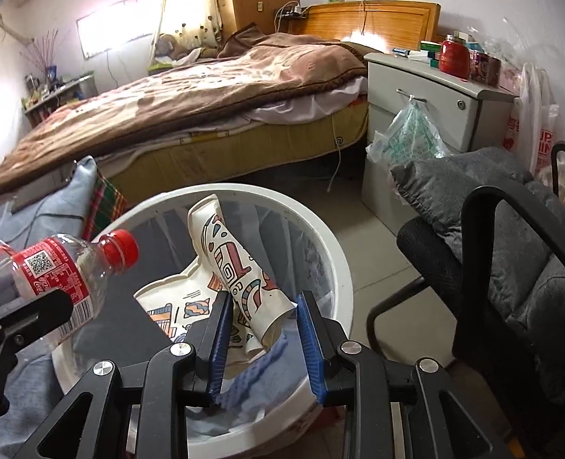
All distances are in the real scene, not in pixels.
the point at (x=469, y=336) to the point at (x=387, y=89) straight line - 0.66 m
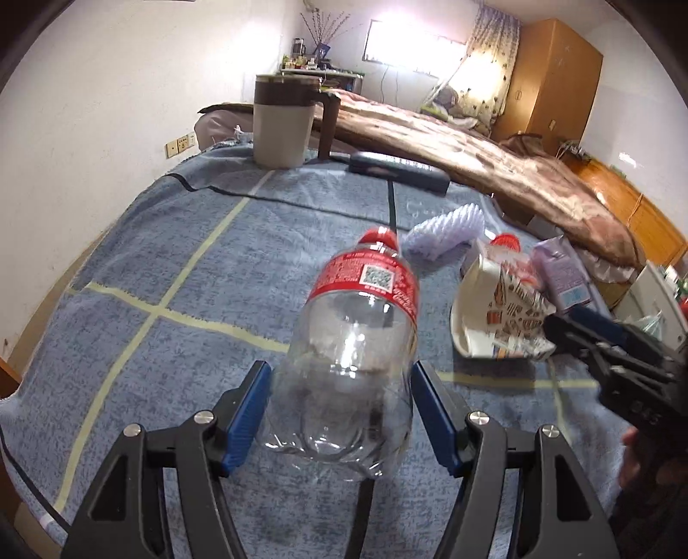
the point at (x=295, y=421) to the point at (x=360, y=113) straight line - 1.28 m
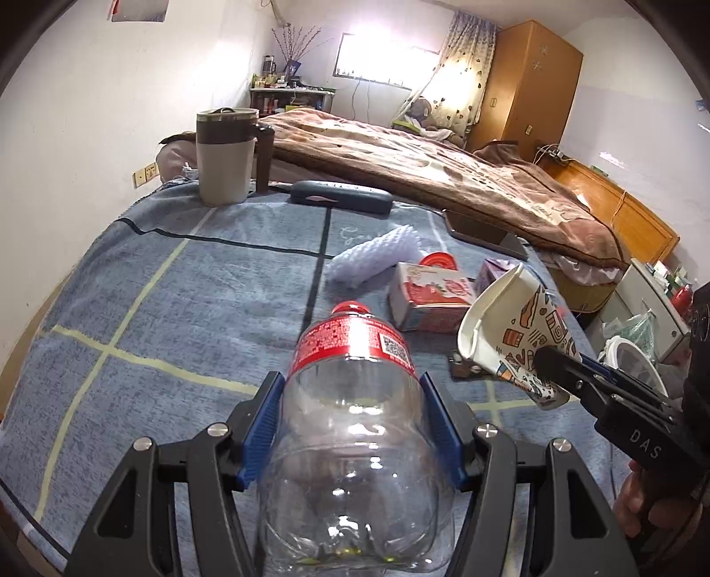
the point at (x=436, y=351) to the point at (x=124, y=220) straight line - 0.37 m
